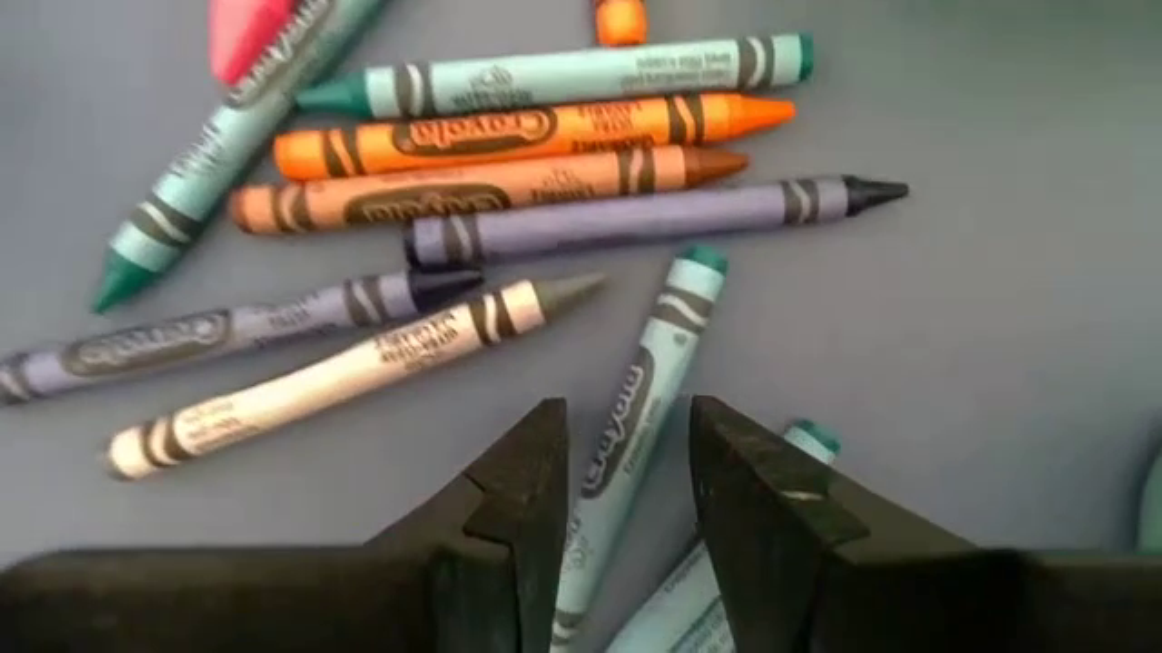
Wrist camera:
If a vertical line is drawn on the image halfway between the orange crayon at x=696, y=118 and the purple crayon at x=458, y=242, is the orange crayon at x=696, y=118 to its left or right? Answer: Right.
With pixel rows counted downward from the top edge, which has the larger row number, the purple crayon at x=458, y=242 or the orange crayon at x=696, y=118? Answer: The purple crayon.
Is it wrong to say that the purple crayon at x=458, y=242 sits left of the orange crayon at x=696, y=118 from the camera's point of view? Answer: No.
